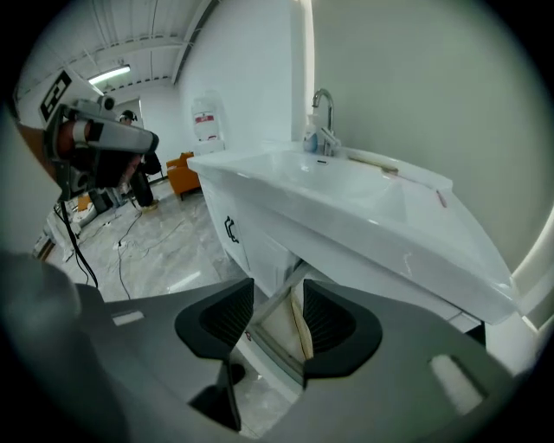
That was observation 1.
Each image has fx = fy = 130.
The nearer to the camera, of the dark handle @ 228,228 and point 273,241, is point 273,241.
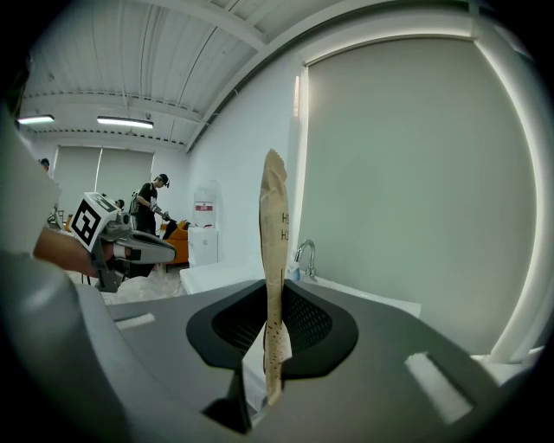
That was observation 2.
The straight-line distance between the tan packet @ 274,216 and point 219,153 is 1817 millimetres.
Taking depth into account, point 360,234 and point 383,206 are 183 millimetres apart.
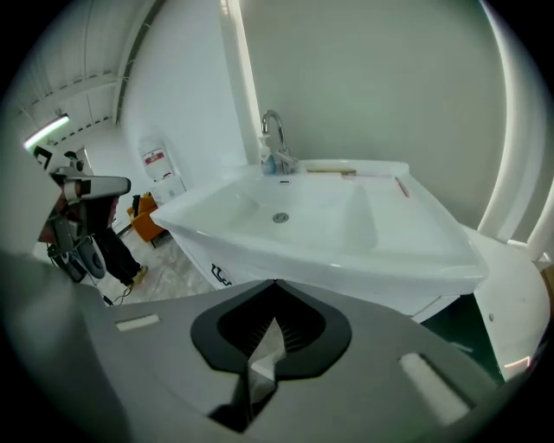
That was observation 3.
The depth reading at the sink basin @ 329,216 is 476 millimetres.
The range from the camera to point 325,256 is 178 millimetres.
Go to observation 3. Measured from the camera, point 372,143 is 495 millimetres away.
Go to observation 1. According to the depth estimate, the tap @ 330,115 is 417 millimetres from the camera.
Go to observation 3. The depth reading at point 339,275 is 166 millimetres.
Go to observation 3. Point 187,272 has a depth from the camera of 1073 millimetres.
